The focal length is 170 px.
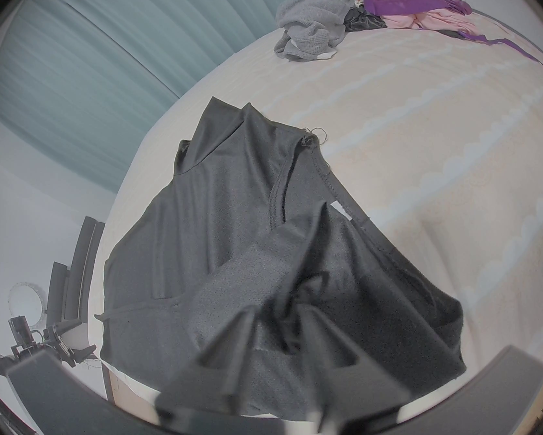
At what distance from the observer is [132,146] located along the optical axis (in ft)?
4.780

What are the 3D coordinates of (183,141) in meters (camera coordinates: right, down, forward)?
(-0.173, -0.149, 0.292)

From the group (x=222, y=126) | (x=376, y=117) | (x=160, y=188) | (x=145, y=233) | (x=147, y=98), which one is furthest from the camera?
(x=147, y=98)

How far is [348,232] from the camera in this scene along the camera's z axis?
0.386ft

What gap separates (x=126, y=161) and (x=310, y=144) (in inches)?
93.68

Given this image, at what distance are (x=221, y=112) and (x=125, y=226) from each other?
0.416 m

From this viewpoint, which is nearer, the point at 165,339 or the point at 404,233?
the point at 404,233

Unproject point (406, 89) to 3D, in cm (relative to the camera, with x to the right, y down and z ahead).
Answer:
(14.8, -14.2, 12.6)

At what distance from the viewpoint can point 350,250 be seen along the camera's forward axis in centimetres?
11.5

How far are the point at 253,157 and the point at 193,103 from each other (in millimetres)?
603

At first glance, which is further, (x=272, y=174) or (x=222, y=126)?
(x=222, y=126)

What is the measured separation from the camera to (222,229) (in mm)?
161

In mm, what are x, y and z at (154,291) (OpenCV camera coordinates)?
(-161, 101, 191)

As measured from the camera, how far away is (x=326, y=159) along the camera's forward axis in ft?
0.468

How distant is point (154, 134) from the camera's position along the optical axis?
0.787 meters

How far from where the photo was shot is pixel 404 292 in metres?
0.076

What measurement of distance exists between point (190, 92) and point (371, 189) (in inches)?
43.12

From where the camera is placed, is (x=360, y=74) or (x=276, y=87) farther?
(x=276, y=87)

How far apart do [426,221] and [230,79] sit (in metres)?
0.619

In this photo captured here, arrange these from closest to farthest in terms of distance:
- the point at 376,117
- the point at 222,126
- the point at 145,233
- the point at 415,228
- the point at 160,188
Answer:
the point at 415,228 → the point at 376,117 → the point at 222,126 → the point at 145,233 → the point at 160,188

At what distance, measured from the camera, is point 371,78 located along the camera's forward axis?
0.155 metres

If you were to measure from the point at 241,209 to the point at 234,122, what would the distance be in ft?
0.476

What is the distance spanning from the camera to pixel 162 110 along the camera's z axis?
1.218 m
